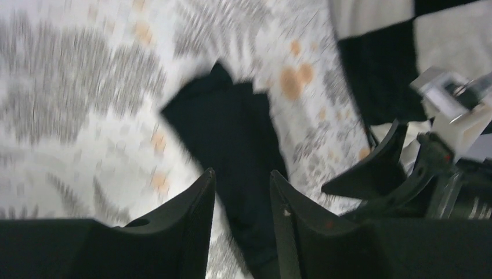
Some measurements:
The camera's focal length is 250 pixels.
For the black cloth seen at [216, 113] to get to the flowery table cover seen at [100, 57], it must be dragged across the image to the left.
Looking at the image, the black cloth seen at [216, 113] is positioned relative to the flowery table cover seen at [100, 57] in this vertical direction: down.
